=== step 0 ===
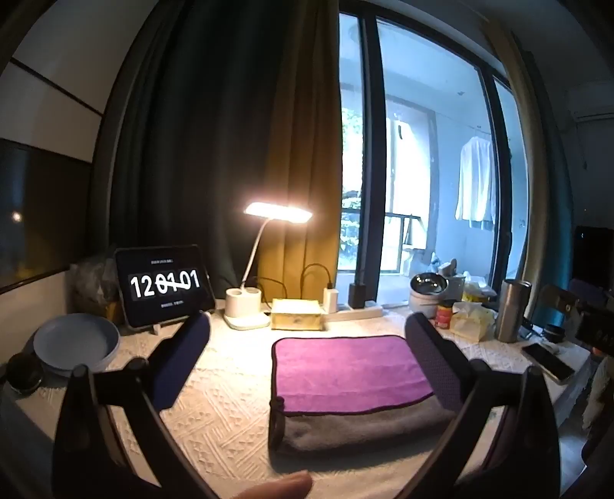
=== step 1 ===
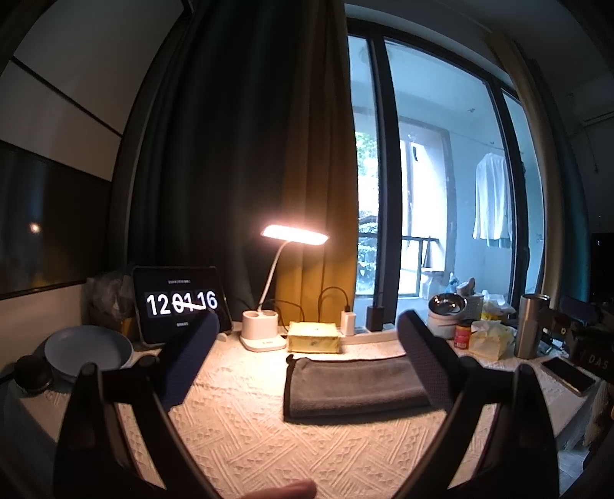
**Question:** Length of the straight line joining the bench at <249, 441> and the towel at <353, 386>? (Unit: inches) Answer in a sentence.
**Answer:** My estimate is 8.1 inches.

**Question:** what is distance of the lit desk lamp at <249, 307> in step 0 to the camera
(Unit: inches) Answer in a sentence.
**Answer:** The lit desk lamp at <249, 307> in step 0 sits about 21.8 inches away.

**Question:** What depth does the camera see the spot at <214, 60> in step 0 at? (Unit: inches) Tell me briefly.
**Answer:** About 19.1 inches from the camera.

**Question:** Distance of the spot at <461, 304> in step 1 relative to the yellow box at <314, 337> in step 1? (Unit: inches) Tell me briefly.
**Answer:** About 17.1 inches apart.

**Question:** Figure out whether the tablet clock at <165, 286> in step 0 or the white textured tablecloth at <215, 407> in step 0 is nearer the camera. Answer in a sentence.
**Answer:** I'd say the white textured tablecloth.

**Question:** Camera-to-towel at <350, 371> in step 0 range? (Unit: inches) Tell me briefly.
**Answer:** 14.5 inches from the camera.

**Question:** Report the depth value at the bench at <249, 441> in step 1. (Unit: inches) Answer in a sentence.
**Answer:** The bench at <249, 441> in step 1 sits about 8.3 inches away.

